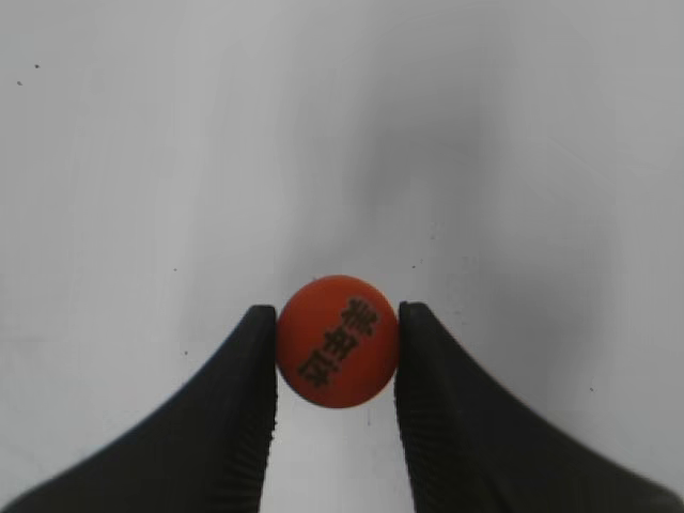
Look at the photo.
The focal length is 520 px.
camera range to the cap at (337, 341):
11.5 cm
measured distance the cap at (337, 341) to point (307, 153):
9.1 cm
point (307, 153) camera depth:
18.8 cm
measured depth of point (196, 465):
6.4 cm
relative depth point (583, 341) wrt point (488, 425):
10.7 cm
